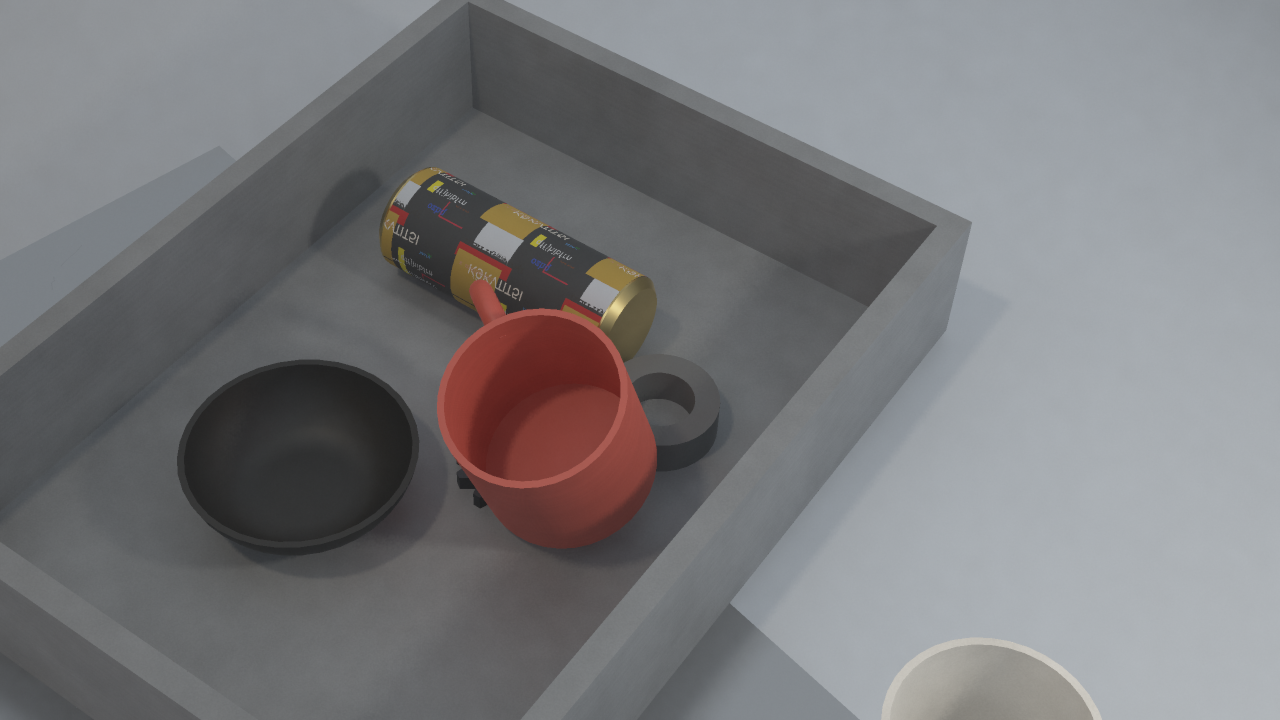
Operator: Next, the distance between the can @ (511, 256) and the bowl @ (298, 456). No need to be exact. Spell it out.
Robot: thirteen centimetres
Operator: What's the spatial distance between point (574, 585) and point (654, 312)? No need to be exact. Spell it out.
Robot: fifteen centimetres
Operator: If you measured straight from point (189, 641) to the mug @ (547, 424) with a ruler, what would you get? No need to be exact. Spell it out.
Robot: eighteen centimetres
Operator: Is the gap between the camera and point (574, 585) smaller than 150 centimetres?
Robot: yes
